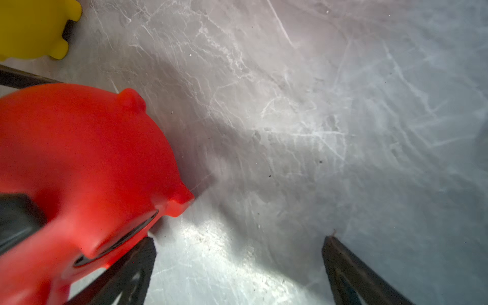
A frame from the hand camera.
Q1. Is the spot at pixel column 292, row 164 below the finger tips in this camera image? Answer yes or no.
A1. No.

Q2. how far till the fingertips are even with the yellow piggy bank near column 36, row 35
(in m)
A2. 0.163 meters ahead.

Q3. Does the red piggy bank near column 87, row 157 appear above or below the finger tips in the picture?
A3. In the picture, the red piggy bank near column 87, row 157 is above the finger tips.

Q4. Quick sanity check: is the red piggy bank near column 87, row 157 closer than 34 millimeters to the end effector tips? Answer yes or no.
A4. No.

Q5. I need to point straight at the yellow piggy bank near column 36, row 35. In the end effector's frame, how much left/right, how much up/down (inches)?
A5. The sideways and vertical offset from the gripper's axis to the yellow piggy bank near column 36, row 35 is 9.2 inches left and 4.3 inches up.

